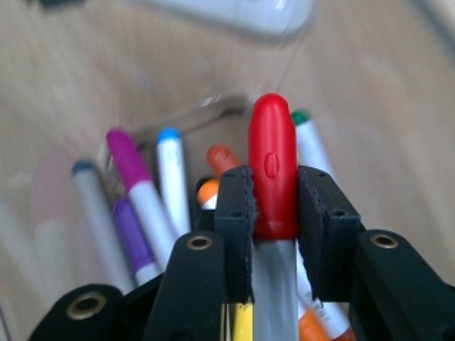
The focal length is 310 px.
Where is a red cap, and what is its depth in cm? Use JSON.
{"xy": [273, 144], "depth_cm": 9.3}
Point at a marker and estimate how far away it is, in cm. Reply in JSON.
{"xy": [151, 211], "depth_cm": 17.7}
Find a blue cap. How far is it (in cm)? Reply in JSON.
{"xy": [170, 133], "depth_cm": 20.0}
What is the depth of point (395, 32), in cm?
27.9
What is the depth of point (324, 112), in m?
0.24
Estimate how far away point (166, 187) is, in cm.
18.7
